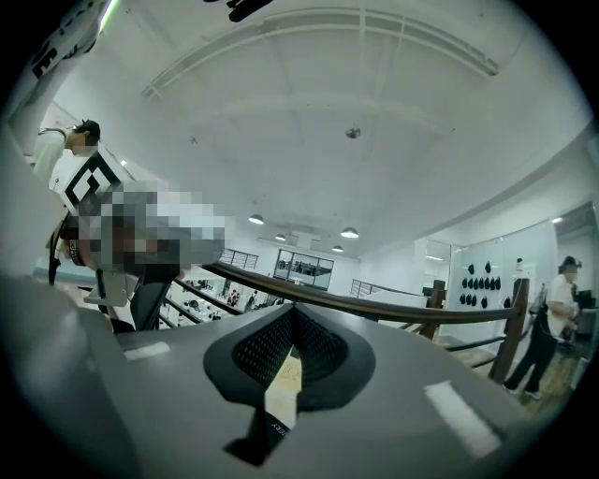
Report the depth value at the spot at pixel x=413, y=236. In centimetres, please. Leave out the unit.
247
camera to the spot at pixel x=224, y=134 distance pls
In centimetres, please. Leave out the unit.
253
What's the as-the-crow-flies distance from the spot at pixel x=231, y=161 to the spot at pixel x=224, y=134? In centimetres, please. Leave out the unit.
83
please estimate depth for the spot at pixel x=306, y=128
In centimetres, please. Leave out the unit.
227
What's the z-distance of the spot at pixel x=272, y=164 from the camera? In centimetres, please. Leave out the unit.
326
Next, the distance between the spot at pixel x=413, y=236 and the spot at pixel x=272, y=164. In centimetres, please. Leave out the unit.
359
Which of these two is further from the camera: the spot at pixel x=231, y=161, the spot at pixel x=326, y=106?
spot at pixel x=231, y=161
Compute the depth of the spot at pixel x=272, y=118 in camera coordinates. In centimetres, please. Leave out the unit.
217
